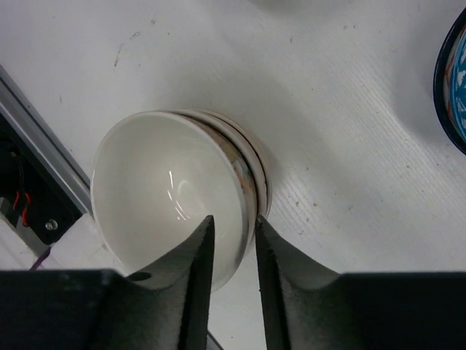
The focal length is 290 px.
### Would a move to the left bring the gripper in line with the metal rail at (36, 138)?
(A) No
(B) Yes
(B)

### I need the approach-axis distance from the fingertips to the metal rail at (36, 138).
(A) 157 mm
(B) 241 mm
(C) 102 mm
(A)

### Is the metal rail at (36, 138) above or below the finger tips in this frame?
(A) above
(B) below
(A)

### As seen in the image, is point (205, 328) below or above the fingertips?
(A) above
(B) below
(B)

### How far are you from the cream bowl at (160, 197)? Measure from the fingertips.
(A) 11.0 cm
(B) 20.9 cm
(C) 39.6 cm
(A)

